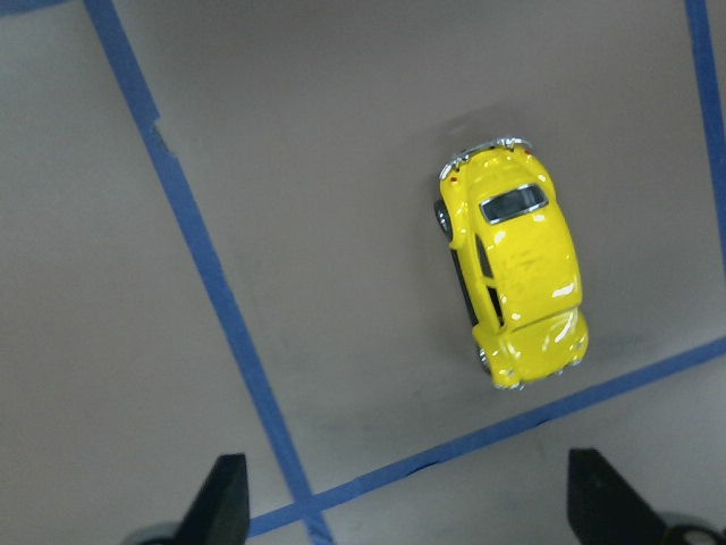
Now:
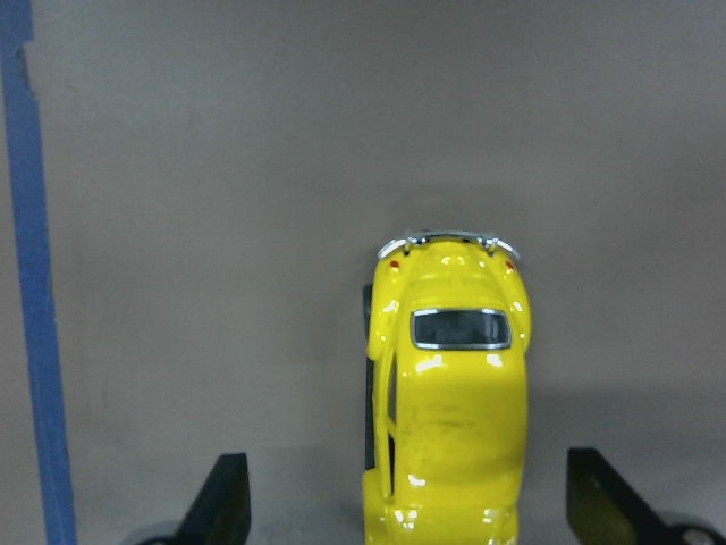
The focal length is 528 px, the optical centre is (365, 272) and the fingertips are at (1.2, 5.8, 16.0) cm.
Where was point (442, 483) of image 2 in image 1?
[534, 301]
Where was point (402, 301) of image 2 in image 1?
[468, 201]
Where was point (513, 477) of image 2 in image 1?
[576, 283]
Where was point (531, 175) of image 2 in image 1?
[520, 87]
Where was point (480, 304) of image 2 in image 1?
[518, 184]
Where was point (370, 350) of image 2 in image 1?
[455, 242]
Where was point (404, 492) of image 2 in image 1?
[512, 318]
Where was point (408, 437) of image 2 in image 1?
[505, 280]
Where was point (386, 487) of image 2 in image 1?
[495, 325]
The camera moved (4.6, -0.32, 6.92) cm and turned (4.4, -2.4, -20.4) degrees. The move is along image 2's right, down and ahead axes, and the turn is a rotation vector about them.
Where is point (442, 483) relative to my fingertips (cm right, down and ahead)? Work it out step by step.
Same point in image 1: (534, 301)
Lens distortion: small
With the camera's turn undone = (534, 301) rotated by (-4.4, 2.4, 20.4) degrees = (532, 405)
Shift in x = 532 - 442 = 90 px
Pixels from centre = 532 - 365 = 167 px
Depth = (focal length × move right - pixels from centre × move ahead) / shift = (528 × 4.6 - 167 × 6.92) / 90 = (2428.8 - 1155.64) / 90 = 1273.16 / 90 = 14.1 cm
Right of the camera = (x - centre x) × depth / focal length = (442 - 365) × 14.1 / 528 = 2.1 cm
Down from the camera = (y - centre y) × depth / focal length = (483 - 272) × 14.1 / 528 = 5.6 cm
Offset = (right, down, depth) - fingertips = (2.1, 5.6, 14.1) - (1.2, 5.8, 16.0) = (0.9, -0.2, -1.9) cm
Between the fingers? yes
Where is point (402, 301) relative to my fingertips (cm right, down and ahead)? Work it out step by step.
Same point in image 1: (468, 201)
Lens distortion: small
With the camera's turn undone = (468, 201) rotated by (-4.4, 2.4, 20.4) degrees = (501, 285)
Shift in x = 501 - 402 = 99 px
Pixels from centre = 501 - 365 = 136 px
Depth = (focal length × move right - pixels from centre × move ahead) / shift = (528 × 4.6 - 136 × 6.92) / 99 = (2428.8 - 941.12) / 99 = 1487.68 / 99 = 15.0 cm
Right of the camera = (x - centre x) × depth / focal length = (402 - 365) × 15.0 / 528 = 1.1 cm
Down from the camera = (y - centre y) × depth / focal length = (301 - 272) × 15.0 / 528 = 0.8 cm
Offset = (right, down, depth) - fingertips = (1.1, 0.8, 15.0) - (1.2, 5.8, 16.0) = (-0.1, -5.0, -1.0) cm
Between the fingers? no
